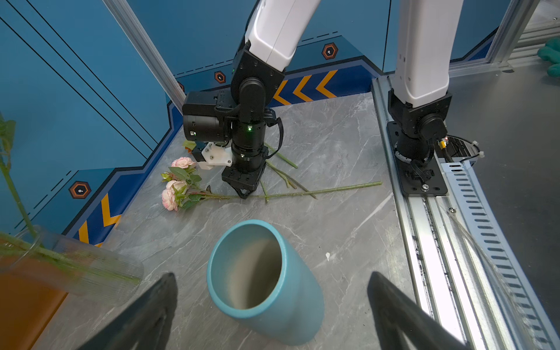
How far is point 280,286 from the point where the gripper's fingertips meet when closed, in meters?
0.06

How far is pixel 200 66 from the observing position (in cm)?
71.6

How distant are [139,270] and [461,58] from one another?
974 mm

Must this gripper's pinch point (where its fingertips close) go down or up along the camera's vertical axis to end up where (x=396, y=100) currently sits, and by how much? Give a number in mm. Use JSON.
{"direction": "up", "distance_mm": 165}

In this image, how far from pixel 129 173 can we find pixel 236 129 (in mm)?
532

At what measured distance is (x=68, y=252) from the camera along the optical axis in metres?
0.34

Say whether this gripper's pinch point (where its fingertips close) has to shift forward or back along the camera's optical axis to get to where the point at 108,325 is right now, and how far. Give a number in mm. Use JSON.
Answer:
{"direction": "back", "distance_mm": 31}

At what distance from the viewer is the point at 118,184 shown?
0.61m

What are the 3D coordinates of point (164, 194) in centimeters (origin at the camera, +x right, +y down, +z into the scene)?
(-27.8, 5.6, 50.1)

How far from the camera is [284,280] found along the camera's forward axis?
0.479 ft

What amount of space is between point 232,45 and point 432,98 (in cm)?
58.1

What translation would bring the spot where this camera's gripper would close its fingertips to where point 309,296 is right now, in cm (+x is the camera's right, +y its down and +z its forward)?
(3.9, 7.2, 11.3)

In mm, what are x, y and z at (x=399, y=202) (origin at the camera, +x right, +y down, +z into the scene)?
(240, 55, 372)

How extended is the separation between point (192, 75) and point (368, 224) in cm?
75.4

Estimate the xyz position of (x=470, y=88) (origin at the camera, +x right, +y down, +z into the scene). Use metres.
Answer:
(0.494, -0.193, 0.488)

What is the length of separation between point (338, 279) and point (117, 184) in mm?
669

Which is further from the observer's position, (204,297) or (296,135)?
(296,135)

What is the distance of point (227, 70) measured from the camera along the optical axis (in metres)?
0.71

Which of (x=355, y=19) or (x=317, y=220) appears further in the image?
(x=355, y=19)

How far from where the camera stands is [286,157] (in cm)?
53.0

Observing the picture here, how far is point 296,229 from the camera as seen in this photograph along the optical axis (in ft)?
1.30

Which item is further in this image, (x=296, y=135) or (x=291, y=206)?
(x=296, y=135)

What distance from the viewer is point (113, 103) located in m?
0.61

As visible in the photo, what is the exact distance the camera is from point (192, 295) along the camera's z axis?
378 millimetres

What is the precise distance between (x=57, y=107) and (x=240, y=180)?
0.52 metres

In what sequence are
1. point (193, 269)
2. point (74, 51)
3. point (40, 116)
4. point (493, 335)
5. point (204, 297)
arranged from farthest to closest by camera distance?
point (74, 51) > point (40, 116) > point (193, 269) > point (204, 297) > point (493, 335)

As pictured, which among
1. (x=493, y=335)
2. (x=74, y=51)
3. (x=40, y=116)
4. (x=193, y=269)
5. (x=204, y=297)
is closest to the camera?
(x=493, y=335)
